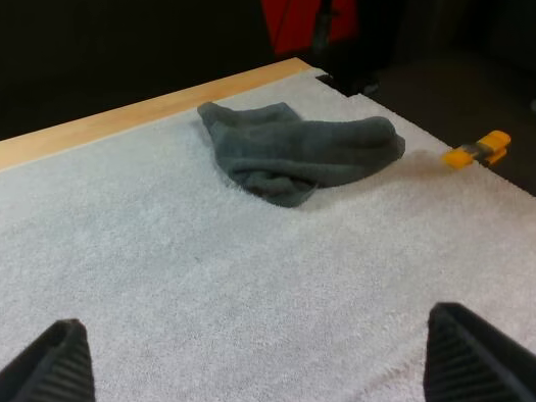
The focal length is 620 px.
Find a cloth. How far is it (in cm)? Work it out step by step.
Location: (280, 155)
Edges: (215, 155), (401, 155)
Size in the image = 401 - 215 = 186 px
True size ≈ 20.5 cm
Depth = focal length * true size / size in the image = 620 * 20.5 / 186 = 68.3 cm
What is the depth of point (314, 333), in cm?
48.8
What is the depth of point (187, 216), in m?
0.61
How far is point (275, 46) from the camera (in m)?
1.24
